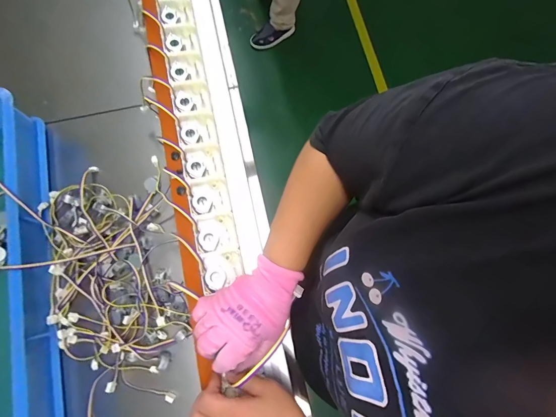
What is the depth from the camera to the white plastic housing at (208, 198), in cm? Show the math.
Edge pixels: (210, 176), (210, 218)
Physical span across the view ≈ 5.7 cm
Span in pixels = 218 − 176 = 42 px
Focal length ≈ 310 px
Distance = focal length × physical span / span in pixels = 310 × 5.7 / 42 = 42.1 cm
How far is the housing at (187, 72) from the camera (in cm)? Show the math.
Edge pixels: (169, 71), (203, 71)
Physical span across the view ≈ 5.1 cm
Span in pixels = 203 − 169 = 34 px
Distance = focal length × physical span / span in pixels = 310 × 5.1 / 34 = 46.5 cm
